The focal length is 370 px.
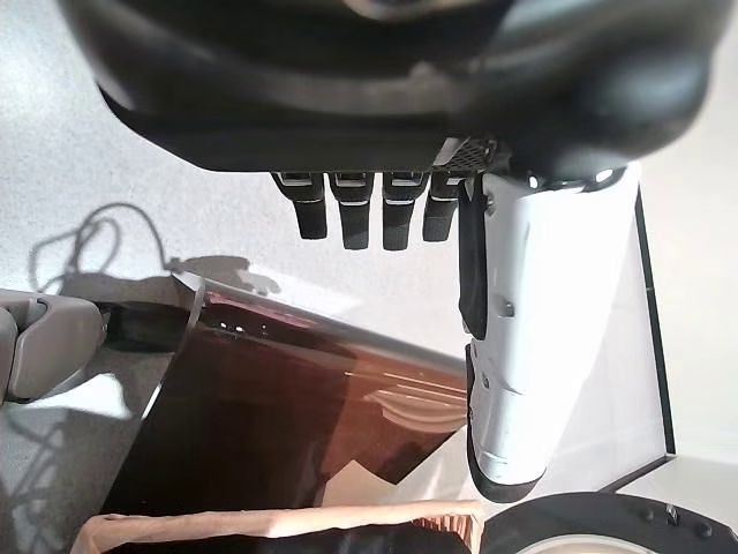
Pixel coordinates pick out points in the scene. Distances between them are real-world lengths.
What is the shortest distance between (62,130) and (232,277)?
28.0 cm

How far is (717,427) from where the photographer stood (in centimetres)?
127.4

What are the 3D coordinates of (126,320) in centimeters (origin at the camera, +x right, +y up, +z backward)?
(-31.4, -6.2, -46.2)

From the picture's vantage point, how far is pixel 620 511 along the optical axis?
44.1 cm

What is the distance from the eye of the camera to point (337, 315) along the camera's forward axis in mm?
685

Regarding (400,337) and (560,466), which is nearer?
(400,337)

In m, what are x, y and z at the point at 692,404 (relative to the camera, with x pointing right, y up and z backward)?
(1.139, -0.488, -1.341)

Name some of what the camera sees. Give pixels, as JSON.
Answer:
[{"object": "box", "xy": [287, 426]}]

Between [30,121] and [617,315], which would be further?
[617,315]

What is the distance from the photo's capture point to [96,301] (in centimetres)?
47.1

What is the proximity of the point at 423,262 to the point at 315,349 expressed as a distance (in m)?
0.58

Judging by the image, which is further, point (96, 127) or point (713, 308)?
point (713, 308)

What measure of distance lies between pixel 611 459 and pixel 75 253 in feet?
4.89

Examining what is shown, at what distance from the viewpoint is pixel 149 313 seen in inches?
19.22

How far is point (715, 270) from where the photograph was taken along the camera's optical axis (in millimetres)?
1292

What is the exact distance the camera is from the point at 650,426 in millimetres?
1379

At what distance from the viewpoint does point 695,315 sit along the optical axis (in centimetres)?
134.2

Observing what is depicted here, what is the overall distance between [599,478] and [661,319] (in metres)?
0.69
